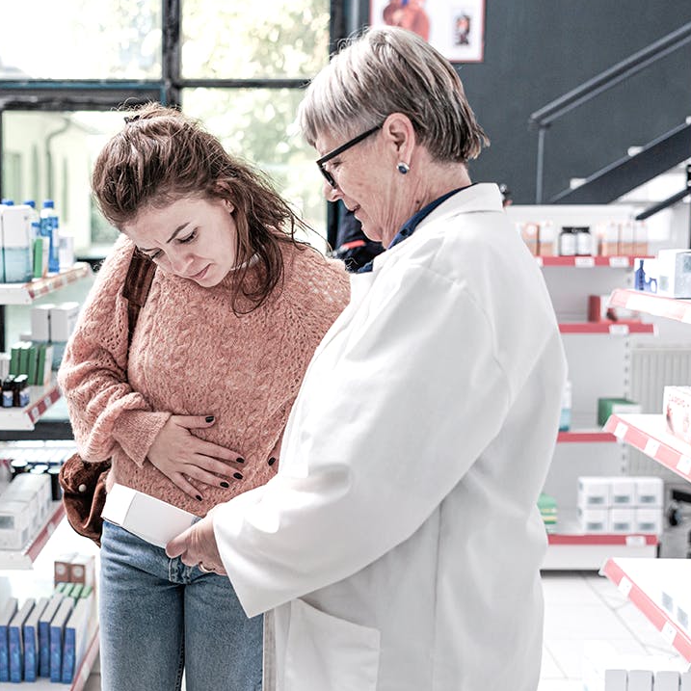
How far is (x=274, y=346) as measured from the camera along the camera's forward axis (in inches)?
77.7

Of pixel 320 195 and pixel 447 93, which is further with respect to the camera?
pixel 320 195

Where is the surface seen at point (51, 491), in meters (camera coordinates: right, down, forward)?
(-1.18, 0.59, 3.92)

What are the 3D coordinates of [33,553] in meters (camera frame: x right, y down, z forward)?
(-1.02, 0.68, 3.18)

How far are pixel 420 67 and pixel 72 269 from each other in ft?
9.55

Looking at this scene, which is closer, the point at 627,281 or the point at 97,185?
the point at 97,185

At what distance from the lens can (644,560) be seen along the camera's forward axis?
10.7 ft

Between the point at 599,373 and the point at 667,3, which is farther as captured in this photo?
the point at 667,3

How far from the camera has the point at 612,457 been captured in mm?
5603

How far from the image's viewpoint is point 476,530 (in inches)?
55.6

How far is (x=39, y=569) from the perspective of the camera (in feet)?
16.5

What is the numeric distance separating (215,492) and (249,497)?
0.46 m

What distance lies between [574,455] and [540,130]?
245cm

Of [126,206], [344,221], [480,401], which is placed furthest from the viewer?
[344,221]

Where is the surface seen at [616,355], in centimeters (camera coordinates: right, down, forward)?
(155, 6, 558)

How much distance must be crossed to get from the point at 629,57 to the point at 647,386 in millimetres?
2394

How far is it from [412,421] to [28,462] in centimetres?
310

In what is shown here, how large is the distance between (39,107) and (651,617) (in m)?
5.66

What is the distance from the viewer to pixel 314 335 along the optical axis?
1996 millimetres

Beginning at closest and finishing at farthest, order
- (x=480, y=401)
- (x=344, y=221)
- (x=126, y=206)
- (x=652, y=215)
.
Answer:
(x=480, y=401) < (x=126, y=206) < (x=344, y=221) < (x=652, y=215)

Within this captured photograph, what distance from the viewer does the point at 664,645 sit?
4334 mm

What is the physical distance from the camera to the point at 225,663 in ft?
6.41

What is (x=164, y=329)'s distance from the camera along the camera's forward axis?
6.52 feet
